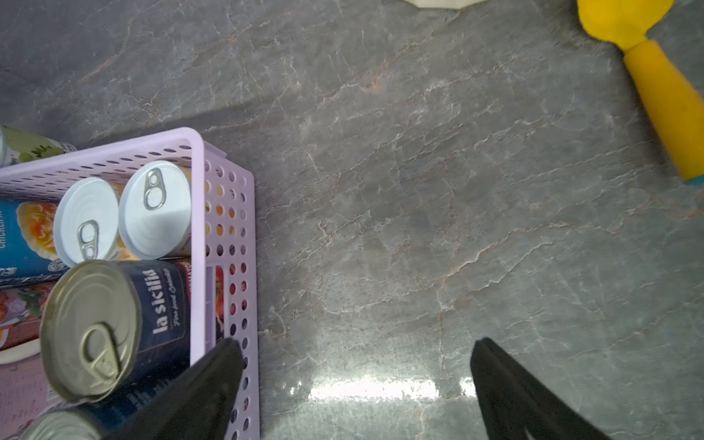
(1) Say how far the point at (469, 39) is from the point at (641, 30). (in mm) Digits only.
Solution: 124
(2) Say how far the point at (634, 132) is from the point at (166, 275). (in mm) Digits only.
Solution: 354
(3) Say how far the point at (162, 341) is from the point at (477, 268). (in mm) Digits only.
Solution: 225
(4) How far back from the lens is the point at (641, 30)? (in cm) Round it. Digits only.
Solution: 19
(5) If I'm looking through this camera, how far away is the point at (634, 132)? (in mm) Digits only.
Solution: 189
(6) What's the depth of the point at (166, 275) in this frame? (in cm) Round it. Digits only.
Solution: 16
